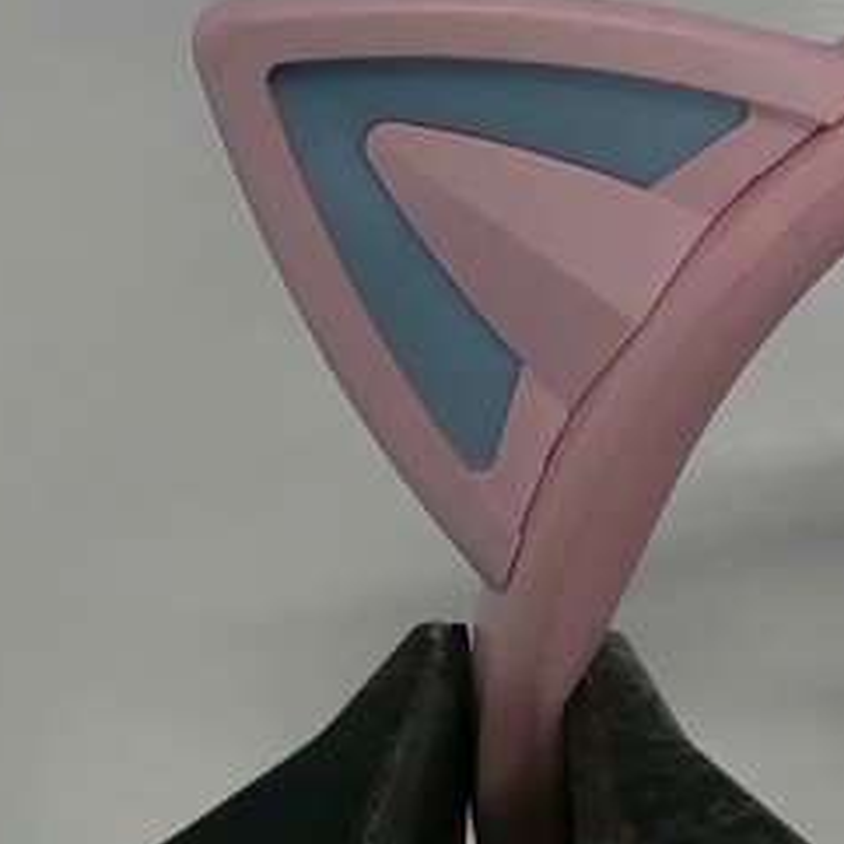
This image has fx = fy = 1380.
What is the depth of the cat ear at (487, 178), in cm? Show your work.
Actual size ≈ 3.8 cm
Endpoints: (250, 1), (654, 303)
Size in pixels = √((654 − 250)² + (303 − 1)²) = 504 px
Depth = focal length × actual size ÷ size in pixels = 1380 × 3.8 ÷ 504 = 10.4 cm
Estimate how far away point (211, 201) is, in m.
0.320
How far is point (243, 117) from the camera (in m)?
0.102
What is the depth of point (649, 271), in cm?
10.8
